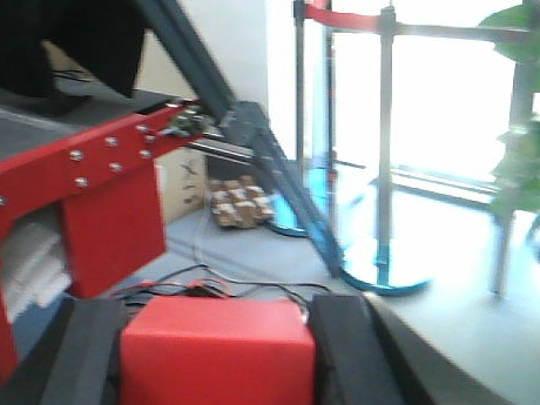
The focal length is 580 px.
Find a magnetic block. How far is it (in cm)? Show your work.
Location: (217, 371)
Endpoints: (121, 386), (311, 390)
Size in pixels = √((311 - 121)² + (390 - 386)²) = 190 px
Real size ≈ 3.1 cm
Distance from the camera = focal length · real size / size in pixels = 580 · 3.1 / 190 = 9.5 cm
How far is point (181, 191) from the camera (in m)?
2.335
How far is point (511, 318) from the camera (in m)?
1.642
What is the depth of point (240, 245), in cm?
212.2
